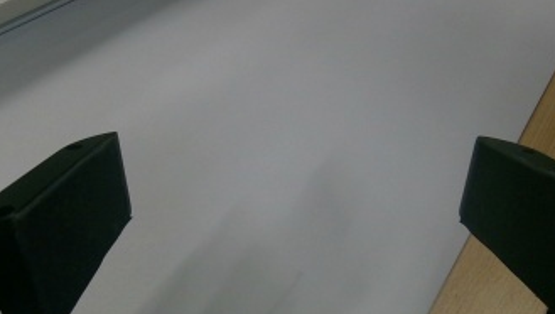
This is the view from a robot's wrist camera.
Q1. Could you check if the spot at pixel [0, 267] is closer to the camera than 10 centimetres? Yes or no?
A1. Yes

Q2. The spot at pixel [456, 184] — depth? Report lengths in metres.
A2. 0.172 metres

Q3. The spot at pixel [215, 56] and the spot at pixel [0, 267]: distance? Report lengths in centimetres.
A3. 15.5 centimetres

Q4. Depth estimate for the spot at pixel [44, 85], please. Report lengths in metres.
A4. 0.173 metres

